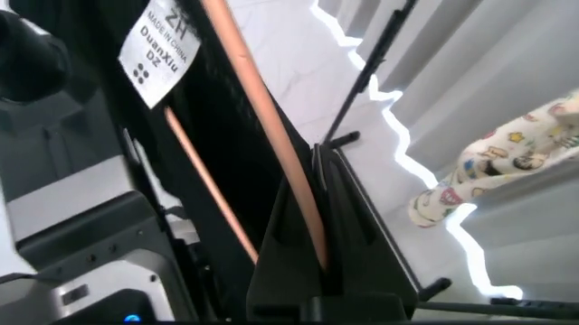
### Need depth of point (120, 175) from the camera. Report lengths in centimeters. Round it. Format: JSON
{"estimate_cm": 37}

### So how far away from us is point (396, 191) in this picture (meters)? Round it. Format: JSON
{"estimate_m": 1.30}

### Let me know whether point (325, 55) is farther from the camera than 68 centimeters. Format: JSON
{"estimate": true}

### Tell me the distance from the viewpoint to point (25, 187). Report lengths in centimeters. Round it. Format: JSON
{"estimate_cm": 36}

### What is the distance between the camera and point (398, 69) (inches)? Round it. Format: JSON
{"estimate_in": 51}

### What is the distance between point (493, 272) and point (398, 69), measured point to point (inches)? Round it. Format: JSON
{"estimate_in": 36}

